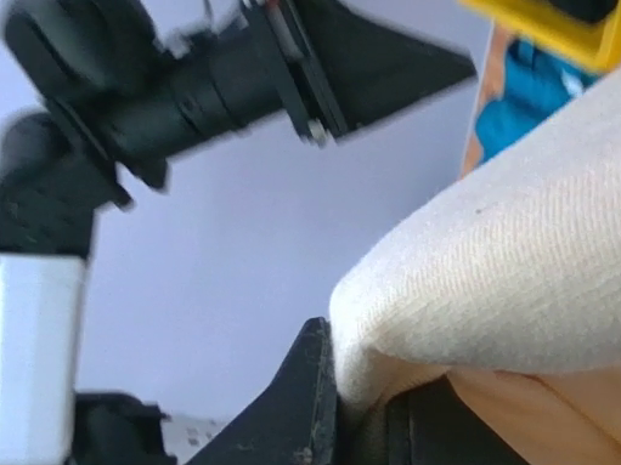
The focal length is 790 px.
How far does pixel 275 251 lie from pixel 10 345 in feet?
1.581

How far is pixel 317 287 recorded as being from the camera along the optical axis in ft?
3.289

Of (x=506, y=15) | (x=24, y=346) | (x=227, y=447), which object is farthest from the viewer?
(x=506, y=15)

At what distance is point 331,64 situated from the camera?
418 millimetres

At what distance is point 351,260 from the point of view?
3.251ft

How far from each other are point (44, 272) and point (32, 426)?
119mm

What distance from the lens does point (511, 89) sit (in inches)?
26.61

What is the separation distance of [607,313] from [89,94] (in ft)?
1.246

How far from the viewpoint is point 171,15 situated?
0.753 m

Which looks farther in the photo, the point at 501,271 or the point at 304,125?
the point at 304,125

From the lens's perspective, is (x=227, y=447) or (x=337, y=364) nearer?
(x=227, y=447)

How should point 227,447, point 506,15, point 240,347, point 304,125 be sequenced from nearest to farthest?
point 227,447
point 304,125
point 506,15
point 240,347

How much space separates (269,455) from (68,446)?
51.2 centimetres

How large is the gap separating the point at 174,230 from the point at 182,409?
28.5 centimetres

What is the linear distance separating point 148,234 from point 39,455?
386mm

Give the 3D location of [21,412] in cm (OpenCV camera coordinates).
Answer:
(-18.5, 11.6, 52.1)

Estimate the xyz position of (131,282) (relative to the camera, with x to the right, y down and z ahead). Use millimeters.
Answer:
(-203, 58, 926)

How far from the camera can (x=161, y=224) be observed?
2.925 ft

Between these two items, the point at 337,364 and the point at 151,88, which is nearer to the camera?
the point at 337,364

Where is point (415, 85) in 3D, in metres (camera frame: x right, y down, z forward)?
(0.058, -0.080, 0.425)

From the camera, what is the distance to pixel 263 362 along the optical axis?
3.434 ft

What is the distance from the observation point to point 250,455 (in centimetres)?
8.3

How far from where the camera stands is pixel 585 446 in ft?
0.456
